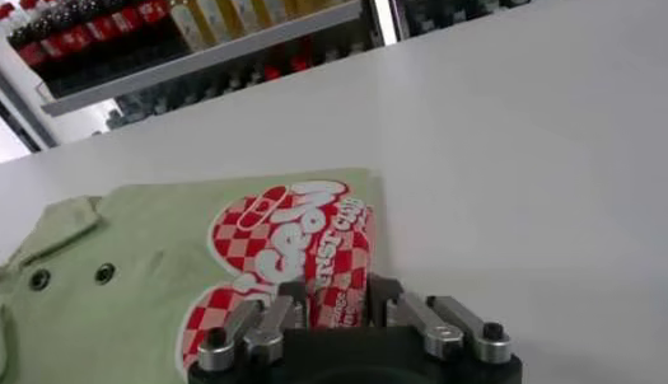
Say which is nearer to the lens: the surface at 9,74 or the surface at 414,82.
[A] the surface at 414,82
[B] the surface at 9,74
A
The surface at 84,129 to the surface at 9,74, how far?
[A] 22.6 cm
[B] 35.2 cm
B
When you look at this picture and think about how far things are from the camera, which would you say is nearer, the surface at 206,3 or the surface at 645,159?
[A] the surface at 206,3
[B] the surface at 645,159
B
